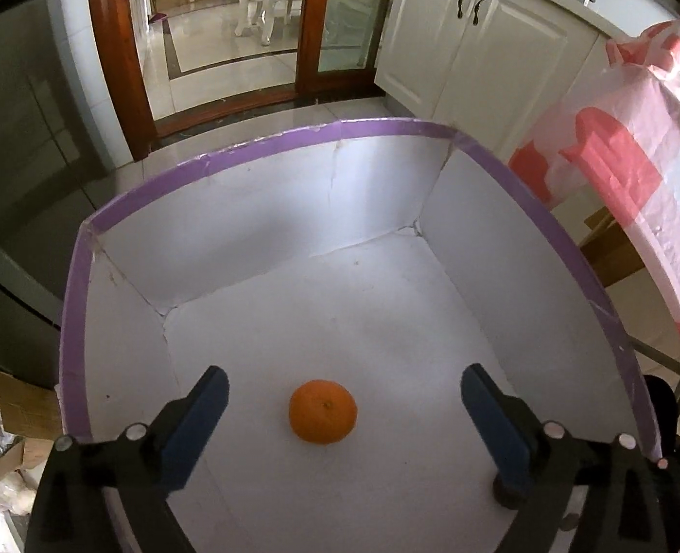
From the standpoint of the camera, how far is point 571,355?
6.06 inches

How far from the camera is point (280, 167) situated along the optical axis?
0.17m

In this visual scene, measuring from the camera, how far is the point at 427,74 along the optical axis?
2.918 feet

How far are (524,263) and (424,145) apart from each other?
108 millimetres

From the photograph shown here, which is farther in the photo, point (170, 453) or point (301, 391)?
point (301, 391)

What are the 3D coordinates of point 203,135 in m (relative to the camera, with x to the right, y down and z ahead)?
(-0.551, -0.571, 1.025)

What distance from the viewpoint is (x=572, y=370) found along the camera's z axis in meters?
0.15

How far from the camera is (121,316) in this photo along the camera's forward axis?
0.14m

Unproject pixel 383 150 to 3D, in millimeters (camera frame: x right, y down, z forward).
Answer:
(29, -86, 189)

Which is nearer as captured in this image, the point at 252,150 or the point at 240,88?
the point at 252,150

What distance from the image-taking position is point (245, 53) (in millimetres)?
1489

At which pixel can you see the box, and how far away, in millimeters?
(328, 130), 164 millimeters

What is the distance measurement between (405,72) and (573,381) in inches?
48.21

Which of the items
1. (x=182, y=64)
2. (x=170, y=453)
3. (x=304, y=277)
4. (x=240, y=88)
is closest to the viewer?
(x=170, y=453)

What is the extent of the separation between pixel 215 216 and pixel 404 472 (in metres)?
0.21

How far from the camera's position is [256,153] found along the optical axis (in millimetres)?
152

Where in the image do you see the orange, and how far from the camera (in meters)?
[323, 418], 0.165 meters

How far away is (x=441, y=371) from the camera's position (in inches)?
8.48

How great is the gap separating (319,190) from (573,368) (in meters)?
0.22
